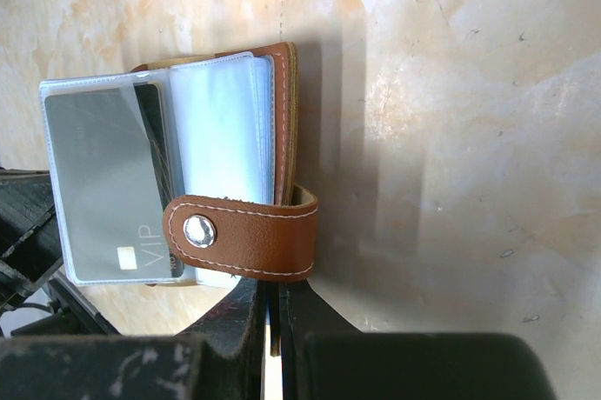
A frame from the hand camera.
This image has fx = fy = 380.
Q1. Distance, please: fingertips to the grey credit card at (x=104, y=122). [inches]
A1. 3.5

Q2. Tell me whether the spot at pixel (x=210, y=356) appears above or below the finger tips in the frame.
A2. below

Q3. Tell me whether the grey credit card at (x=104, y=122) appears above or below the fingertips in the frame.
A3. above

